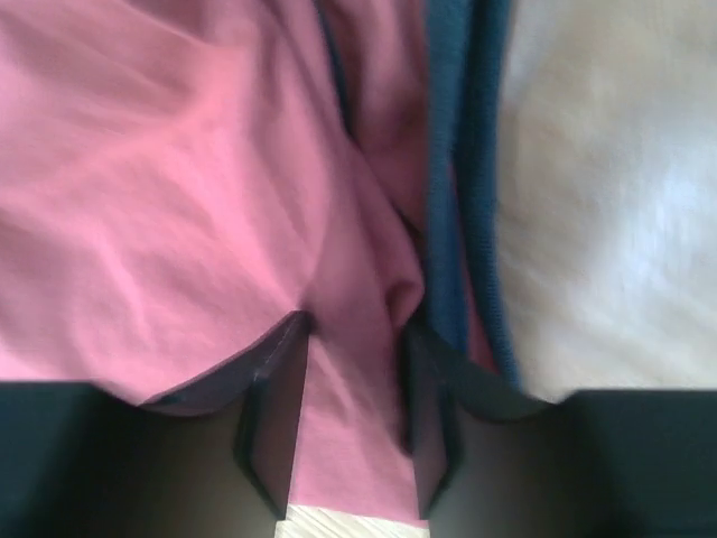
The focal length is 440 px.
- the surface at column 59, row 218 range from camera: 16.4 cm.
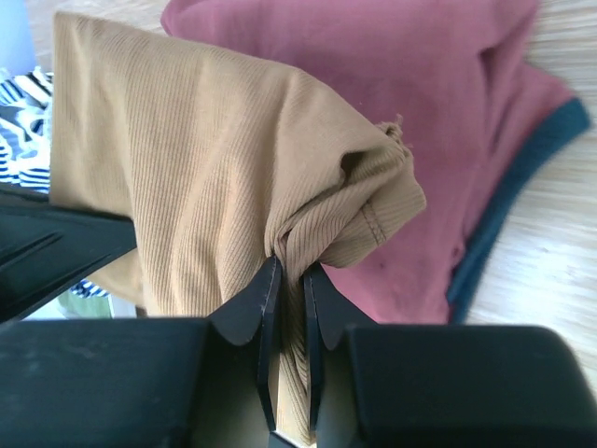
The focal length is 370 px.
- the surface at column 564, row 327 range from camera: 20.1 cm.
